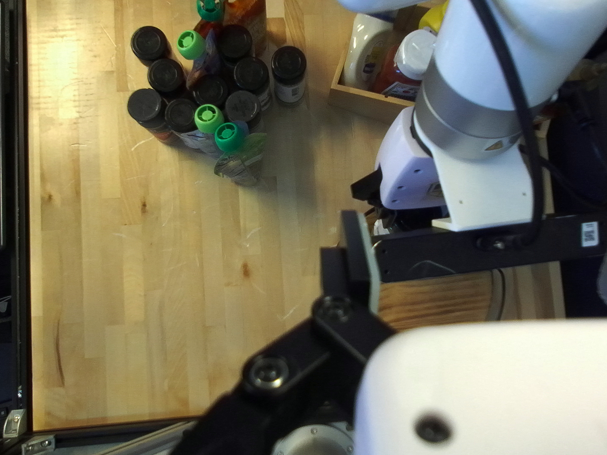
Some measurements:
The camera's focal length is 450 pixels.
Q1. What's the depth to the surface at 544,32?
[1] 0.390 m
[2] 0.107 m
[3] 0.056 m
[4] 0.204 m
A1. 4

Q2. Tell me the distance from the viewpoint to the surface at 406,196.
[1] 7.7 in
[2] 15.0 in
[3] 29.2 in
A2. 2

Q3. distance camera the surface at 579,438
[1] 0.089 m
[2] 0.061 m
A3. 2

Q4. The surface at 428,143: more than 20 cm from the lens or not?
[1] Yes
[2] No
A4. 1

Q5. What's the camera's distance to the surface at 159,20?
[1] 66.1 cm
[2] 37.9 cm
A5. 1

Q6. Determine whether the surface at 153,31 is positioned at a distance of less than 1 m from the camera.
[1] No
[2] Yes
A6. 2

